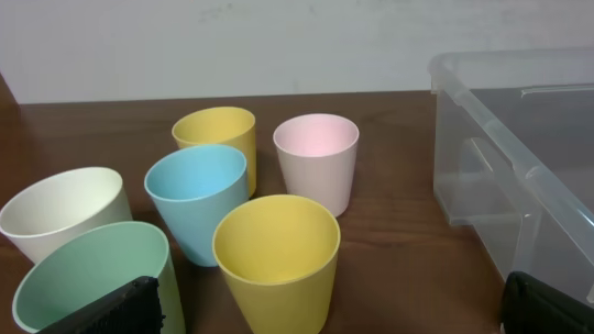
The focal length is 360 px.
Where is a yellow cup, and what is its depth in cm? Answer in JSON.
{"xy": [278, 235], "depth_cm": 25.3}
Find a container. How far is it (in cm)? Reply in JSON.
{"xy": [554, 149], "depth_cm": 38.6}
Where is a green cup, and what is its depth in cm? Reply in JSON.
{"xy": [119, 253], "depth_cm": 23.3}
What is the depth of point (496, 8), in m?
0.52
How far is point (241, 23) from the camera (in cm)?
53.0
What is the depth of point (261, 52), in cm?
55.4
